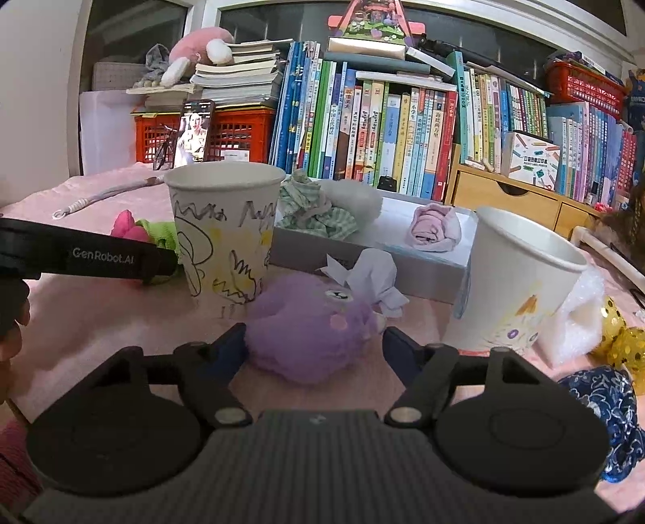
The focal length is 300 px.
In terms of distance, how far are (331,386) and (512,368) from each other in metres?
0.095

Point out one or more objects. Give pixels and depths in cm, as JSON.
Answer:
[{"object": "pink cloth", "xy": [435, 228], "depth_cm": 29.7}, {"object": "purple plush", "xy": [311, 335], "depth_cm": 13.0}, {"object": "green checked cloth", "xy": [315, 210], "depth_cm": 27.7}, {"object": "grey box", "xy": [430, 274], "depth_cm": 21.7}]

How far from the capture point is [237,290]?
0.181m

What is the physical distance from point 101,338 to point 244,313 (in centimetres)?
9.8

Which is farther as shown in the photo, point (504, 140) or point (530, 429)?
point (504, 140)

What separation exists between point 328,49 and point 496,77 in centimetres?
35.8

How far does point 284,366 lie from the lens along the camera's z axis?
0.129 metres

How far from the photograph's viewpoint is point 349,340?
132mm

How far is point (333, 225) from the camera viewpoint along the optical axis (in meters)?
0.276

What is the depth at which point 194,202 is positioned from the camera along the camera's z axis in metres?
0.145

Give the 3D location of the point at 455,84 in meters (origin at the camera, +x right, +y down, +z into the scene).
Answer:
(0.272, -0.345, 0.484)

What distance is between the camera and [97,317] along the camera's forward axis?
16.1 centimetres

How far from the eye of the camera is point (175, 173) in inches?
6.65

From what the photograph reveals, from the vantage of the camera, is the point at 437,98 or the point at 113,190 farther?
the point at 437,98

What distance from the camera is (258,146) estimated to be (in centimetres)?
56.4

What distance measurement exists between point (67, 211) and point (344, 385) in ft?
1.421

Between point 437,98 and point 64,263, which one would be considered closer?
point 64,263

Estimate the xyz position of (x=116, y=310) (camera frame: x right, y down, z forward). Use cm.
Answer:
(-14.0, 3.7, 17.1)
